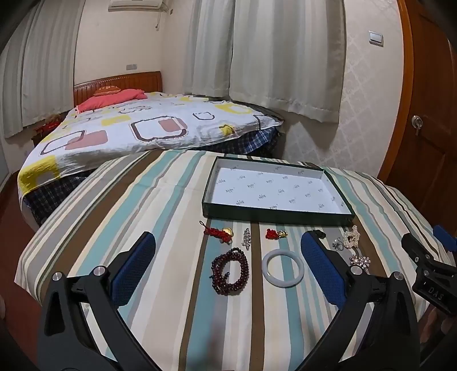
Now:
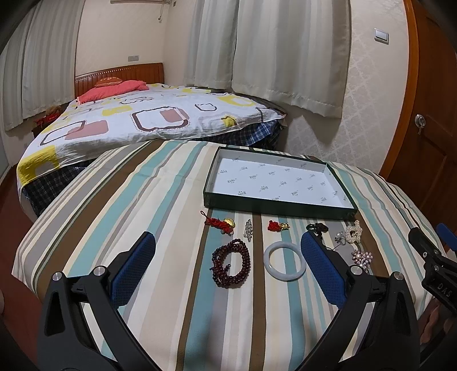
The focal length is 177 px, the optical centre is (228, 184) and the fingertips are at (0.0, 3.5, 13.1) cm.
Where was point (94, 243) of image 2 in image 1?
[97, 251]
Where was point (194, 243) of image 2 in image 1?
[194, 253]
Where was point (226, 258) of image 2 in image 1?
[225, 266]
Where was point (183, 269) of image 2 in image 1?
[184, 278]
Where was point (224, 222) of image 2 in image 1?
[223, 231]
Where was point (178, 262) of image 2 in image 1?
[179, 272]
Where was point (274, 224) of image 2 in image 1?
[271, 232]
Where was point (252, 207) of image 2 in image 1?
[250, 216]
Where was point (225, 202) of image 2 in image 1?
[223, 211]
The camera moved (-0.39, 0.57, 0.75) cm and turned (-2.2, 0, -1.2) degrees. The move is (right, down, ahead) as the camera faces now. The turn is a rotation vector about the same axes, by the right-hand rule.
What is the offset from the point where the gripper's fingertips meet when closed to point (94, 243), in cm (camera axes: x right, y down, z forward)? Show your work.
In image 1: (97, 251)
Lens distortion: too large to triangulate
Depth ≈ 21.8 cm
Right of the camera ≈ -22.3 cm
Down from the camera ≈ 9.8 cm
From the fingertips = (right, down, depth) - fingertips = (-22.3, 9.8, 21.8) - (0.0, 3.5, 13.1) = (-22.3, 6.3, 8.7) cm
Would closing now pinch that exact spot? no
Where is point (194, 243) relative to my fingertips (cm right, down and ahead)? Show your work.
In image 1: (194, 253)
Lens distortion: small
Without the rotation = (194, 253) rotated by (2.2, 0, 1.2) degrees = (193, 245)
Disparity in y = 245 - 243 = 2 px, too small to triangulate
Depth ≈ 25.7 cm
Right of the camera ≈ -5.2 cm
Down from the camera ≈ 9.2 cm
From the fingertips = (right, down, depth) - fingertips = (-5.2, 9.2, 25.7) - (0.0, 3.5, 13.1) = (-5.2, 5.7, 12.6) cm
Would closing now pinch that exact spot? no
